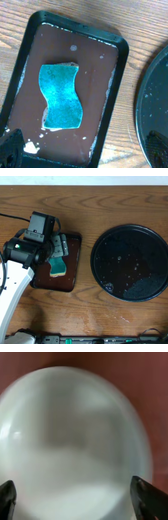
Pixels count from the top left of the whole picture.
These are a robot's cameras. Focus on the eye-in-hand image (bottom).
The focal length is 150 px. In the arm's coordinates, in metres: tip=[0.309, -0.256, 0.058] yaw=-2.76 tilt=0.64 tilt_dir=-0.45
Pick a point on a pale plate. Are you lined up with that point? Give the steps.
Pale plate: at (65, 440)
Where the gripper would land if it went straight down: (97, 472)
Gap right in the picture ≈ -0.035 m
Gap up in the picture ≈ 0.031 m
Picture right, in the arm's axes = (cos(yaw), sin(yaw)) = (cos(-2.76), sin(-2.76)) = (-0.928, -0.372)
Picture up, in the arm's axes = (-sin(yaw), cos(yaw)) = (0.372, -0.928)
Move = gap right · picture right + gap up · picture up = -0.035 · (-0.928, -0.372) + 0.031 · (0.372, -0.928) = (0.044, -0.016) m
New position = tip + move = (0.309, -0.256) + (0.044, -0.016) = (0.353, -0.272) m
Distance to move = √(0.044² + (-0.016)²) = 0.047 m
Lined up (within 0.02 m)? 0.047 ≥ 0.02, so no
